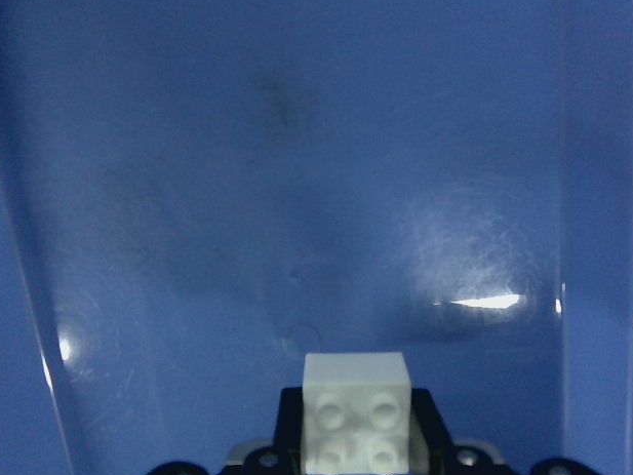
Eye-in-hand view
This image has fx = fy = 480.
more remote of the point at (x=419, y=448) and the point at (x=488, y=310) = The point at (x=488, y=310)
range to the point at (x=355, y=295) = 0.19 meters
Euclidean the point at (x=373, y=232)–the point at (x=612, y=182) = 0.09 meters
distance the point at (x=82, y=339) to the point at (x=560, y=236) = 0.20 meters
